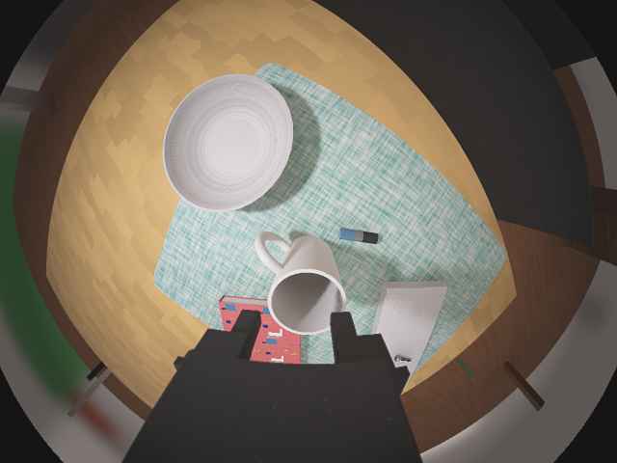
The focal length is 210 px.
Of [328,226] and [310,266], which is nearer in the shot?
[310,266]

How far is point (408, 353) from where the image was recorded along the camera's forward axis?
0.951 ft

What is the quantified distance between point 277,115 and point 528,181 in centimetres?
58.8

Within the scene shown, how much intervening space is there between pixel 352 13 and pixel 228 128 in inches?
21.67

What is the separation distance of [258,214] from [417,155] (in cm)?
22.9

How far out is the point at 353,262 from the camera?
27.8cm

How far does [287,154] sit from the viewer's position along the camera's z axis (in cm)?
20.6

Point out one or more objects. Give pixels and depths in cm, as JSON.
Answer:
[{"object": "mug", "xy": [303, 291], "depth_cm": 24.9}, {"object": "bolt", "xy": [402, 359], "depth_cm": 28.2}, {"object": "battery", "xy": [358, 235], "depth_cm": 25.6}, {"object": "box", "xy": [408, 317], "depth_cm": 27.3}, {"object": "bowl", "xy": [228, 143], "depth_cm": 24.3}]

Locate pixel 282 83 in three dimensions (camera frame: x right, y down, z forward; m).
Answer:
(-0.034, -0.197, 0.229)

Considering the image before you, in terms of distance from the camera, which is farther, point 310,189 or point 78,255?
point 78,255

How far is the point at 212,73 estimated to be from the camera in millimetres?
224

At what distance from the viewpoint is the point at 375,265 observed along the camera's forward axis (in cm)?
27.8

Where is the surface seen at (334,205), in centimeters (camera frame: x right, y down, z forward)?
(3.2, -3.2, 26.3)

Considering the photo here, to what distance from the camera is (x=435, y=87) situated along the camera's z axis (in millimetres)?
393

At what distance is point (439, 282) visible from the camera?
0.911 feet

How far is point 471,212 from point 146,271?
21.94 inches

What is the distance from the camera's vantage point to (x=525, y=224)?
383 millimetres

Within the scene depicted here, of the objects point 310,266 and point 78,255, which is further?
point 78,255
